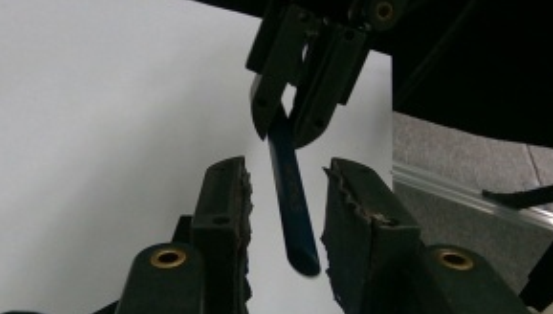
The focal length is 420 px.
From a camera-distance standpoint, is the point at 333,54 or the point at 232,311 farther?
the point at 333,54

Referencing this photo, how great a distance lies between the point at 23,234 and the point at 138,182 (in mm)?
73

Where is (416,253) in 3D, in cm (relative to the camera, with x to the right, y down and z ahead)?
(2.5, 1.7, 7.5)

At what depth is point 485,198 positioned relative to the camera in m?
1.33

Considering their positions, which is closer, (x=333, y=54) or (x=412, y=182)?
(x=333, y=54)

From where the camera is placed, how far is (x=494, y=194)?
1.33 meters

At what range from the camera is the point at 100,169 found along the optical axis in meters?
0.26

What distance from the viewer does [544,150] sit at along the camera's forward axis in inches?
64.32

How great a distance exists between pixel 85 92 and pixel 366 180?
290mm

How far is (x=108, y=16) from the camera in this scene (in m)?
0.42

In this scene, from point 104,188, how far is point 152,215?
0.121 feet

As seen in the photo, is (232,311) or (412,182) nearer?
(232,311)

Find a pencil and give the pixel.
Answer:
[293,200]

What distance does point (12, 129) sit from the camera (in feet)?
0.90

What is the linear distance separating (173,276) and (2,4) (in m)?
0.45

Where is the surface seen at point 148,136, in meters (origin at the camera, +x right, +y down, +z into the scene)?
(-0.093, -0.015, 0.298)

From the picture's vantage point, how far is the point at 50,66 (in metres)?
0.34

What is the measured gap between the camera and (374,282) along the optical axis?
7.9 centimetres
